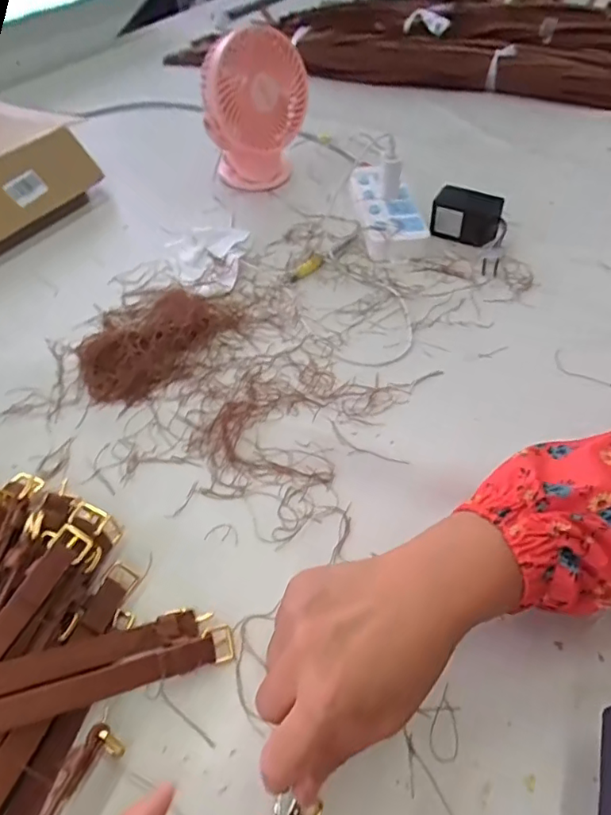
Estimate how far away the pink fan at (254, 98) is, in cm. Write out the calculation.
Endpoints: (254, 24), (254, 190)
Real size ≈ 21.3 cm
Apparent size = 190 - 24 = 166 px
Focal length ≈ 540 px
Distance = focal length * real size / apparent size = 540 * 21.3 / 166 = 69.3 cm
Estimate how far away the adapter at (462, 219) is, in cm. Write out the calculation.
Endpoints: (431, 208), (499, 225)
Real size ≈ 8.5 cm
Apparent size = sqrt((499 - 431)^2 + (225 - 208)^2) = 70 px
Distance = focal length * real size / apparent size = 540 * 8.5 / 70 = 65.6 cm
